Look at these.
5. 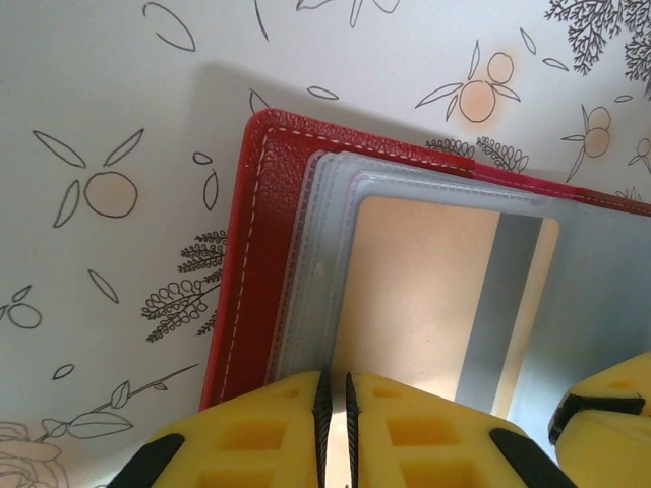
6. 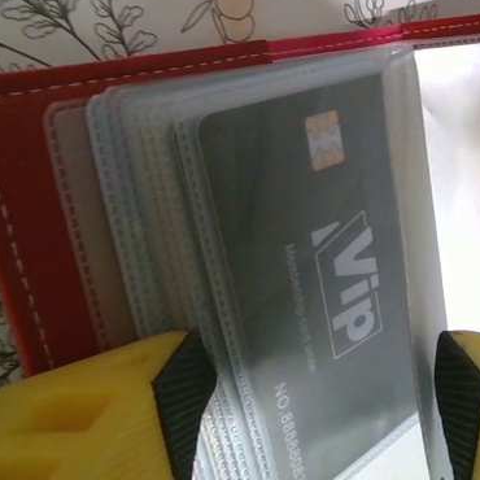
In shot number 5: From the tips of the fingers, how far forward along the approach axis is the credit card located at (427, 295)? 1.2 centimetres
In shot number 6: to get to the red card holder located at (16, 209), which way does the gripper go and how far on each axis left: 4.9 centimetres / up: 3.1 centimetres / back: 0.1 centimetres
